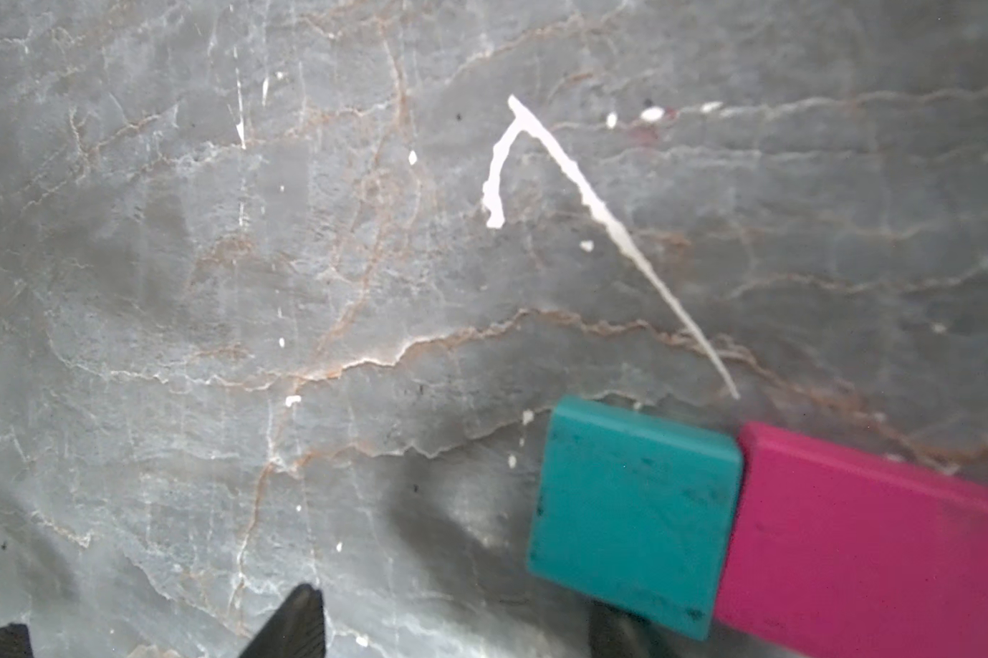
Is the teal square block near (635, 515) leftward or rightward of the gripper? Right.
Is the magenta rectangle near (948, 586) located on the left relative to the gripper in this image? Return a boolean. False
